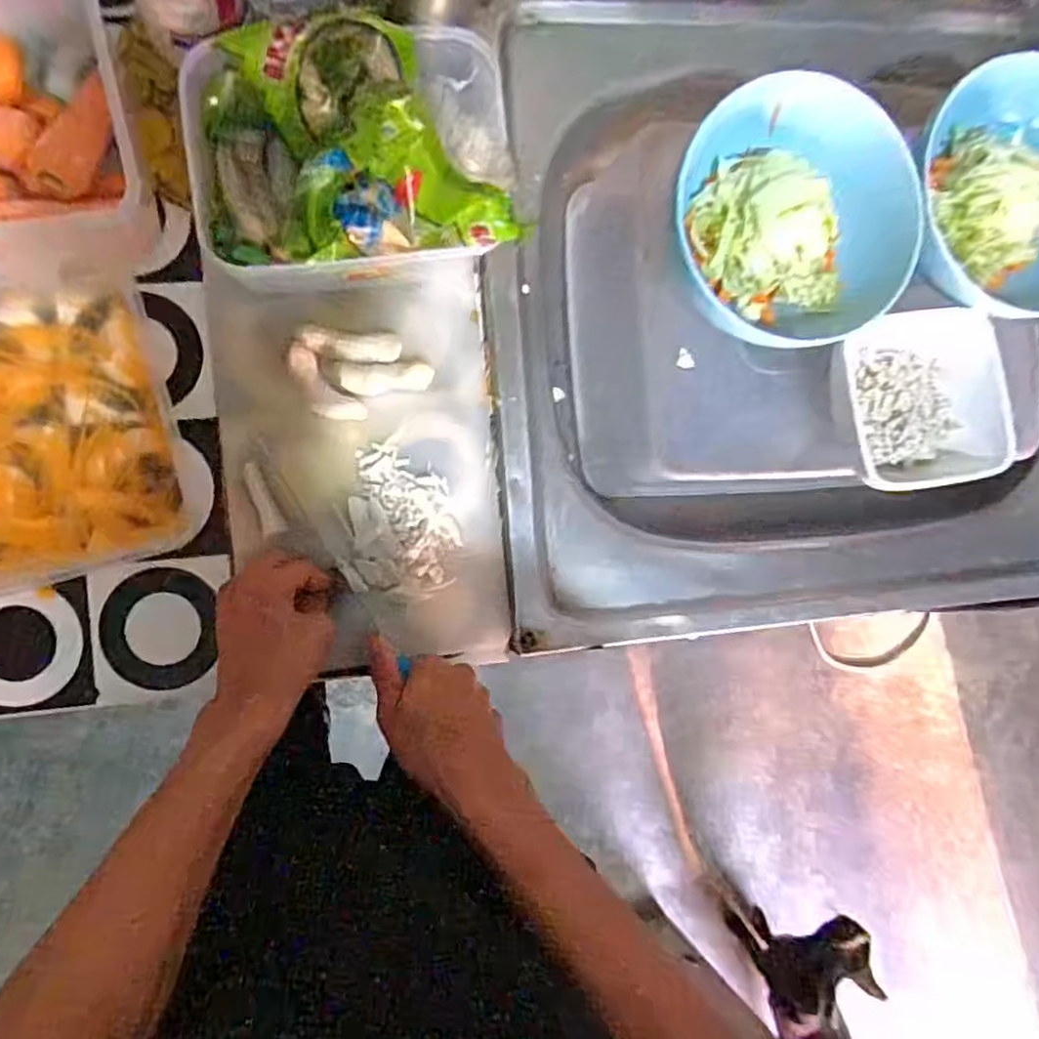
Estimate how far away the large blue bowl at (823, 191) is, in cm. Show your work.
Opposite edges: (799, 69), (799, 348)
True span ≈ 18.6 cm
Span in the image = 348 − 69 = 279 px
Focal length ≈ 690 px
Depth = focal length × true span ÷ span in the image = 690 × 18.6 ÷ 279 = 46.0 cm
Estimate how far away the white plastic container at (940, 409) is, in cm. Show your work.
Opposite edges: (915, 310), (945, 487)
True span ≈ 12.8 cm
Span in the image = √((945 − 915)² + (487 − 310)²) = 180 px
Depth = focal length × true span ÷ span in the image = 690 × 12.8 ÷ 180 = 49.1 cm
